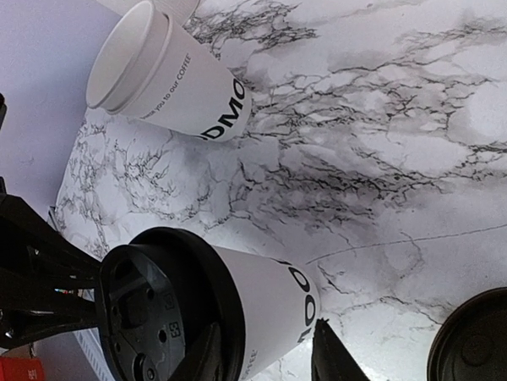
If the arm slides the lid at pixel (485, 352) to the left in the image, does that move it away from or toward the lidless white cup at pixel (153, 75)? Format: JSON
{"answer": "toward"}
If a robot told to pick up whichever of the lid at pixel (485, 352) or the lidless white cup at pixel (153, 75) is on the left grabbed the wrong one, which did it grab? Format: JSON
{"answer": "the lid"}
Comparing closeness to the camera, which of these claims is accurate: the lid at pixel (485, 352) is nearer or the lidless white cup at pixel (153, 75) is nearer? Format: JSON
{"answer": "the lid is nearer"}
